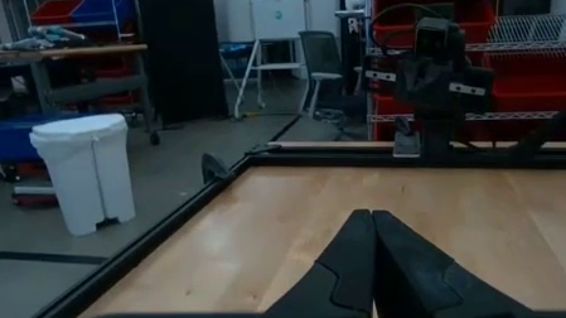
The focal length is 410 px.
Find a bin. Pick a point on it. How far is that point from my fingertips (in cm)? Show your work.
Where the fingertips would meet: at (373, 230), depth: about 11.0 cm
Bin: at (78, 144), depth: about 211.7 cm
Forward = object depth - fingertip depth = 211.7 - 11.0 = 200.7 cm
Right of the fingertips: about -135.1 cm
Down from the fingertips: about -9.5 cm
Straight-line distance = sqrt(forward^2 + right^2 + down^2) = sqrt(200.7^2 + (-135.1)^2 + (-9.5)^2) = 242.1 cm
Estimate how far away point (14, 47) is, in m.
2.933
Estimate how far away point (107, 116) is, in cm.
235.8
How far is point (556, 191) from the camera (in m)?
0.619
